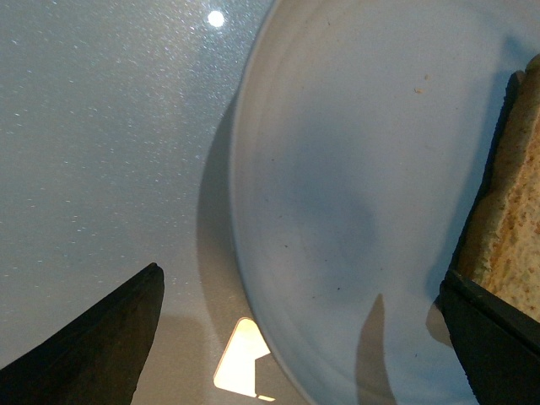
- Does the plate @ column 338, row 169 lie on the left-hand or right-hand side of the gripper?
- Right
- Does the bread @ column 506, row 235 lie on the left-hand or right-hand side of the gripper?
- Right
